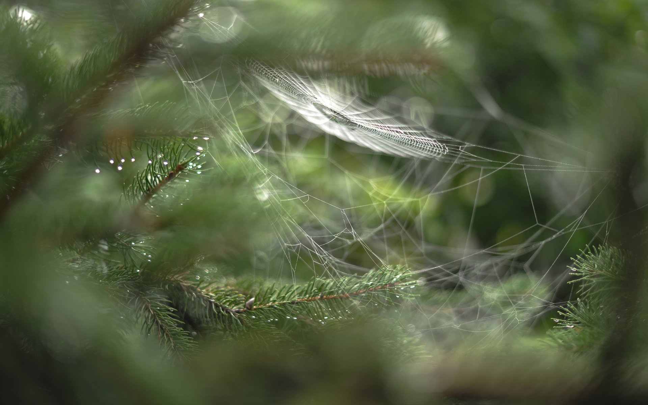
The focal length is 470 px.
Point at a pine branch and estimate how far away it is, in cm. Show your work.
Location: (330, 296)
Opposite edges: (238, 310), (413, 283)
Apparent span = sqrt((413 - 238)^2 + (310 - 283)^2) = 177 px
Physical span: about 10.0 cm
Distance = focal length * physical span / apparent span = 470 * 10.0 / 177 = 26.6 cm
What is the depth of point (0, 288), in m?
0.20
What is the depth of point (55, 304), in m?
0.20
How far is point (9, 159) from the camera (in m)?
0.22
